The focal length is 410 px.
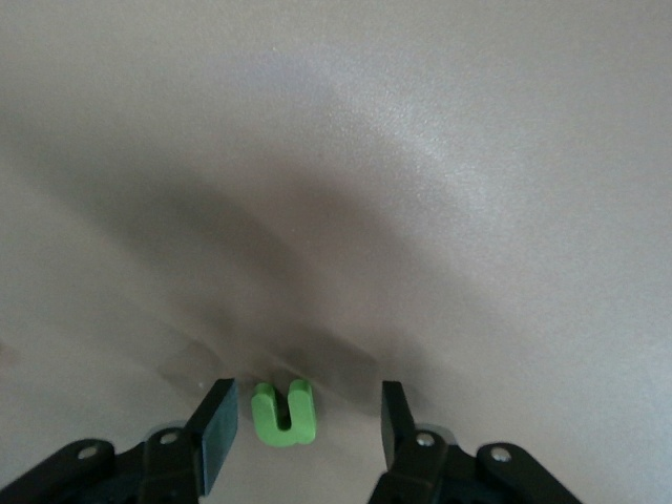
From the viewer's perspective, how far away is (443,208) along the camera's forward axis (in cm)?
14.6

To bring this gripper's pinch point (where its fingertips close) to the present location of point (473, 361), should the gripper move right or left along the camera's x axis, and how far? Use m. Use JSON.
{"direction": "right", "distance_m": 0.063}

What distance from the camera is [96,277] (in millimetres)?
153

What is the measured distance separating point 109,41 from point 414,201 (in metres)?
0.118

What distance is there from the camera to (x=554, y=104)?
139mm

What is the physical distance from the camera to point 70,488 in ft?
0.310

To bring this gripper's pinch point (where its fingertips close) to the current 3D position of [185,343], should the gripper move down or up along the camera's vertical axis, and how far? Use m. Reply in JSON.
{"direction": "up", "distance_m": 0.025}

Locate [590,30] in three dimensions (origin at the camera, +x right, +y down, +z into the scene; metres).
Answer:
(0.084, -0.074, 0.134)

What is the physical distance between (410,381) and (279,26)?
0.138 m

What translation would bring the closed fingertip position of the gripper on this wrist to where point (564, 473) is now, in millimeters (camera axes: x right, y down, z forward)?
(105, 32, 5)

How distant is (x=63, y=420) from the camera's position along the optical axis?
0.166m

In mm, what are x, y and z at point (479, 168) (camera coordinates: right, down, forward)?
(50, -30, 143)

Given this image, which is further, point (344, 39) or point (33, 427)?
point (33, 427)

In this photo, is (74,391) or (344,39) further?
(74,391)

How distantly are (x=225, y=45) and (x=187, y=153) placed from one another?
0.039m

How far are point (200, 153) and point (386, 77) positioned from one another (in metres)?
0.070

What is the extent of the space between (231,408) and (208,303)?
40mm

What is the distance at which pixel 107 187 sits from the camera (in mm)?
146

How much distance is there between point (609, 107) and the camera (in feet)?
0.454

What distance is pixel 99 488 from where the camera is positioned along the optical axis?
0.100m

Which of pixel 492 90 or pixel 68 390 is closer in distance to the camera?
pixel 492 90

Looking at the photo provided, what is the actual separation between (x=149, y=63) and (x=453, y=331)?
0.476 feet

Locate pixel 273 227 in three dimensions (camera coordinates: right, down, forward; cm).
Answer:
(-2.4, -1.0, 14.8)

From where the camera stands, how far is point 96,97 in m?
0.140

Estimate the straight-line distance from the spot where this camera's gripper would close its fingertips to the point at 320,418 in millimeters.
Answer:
8
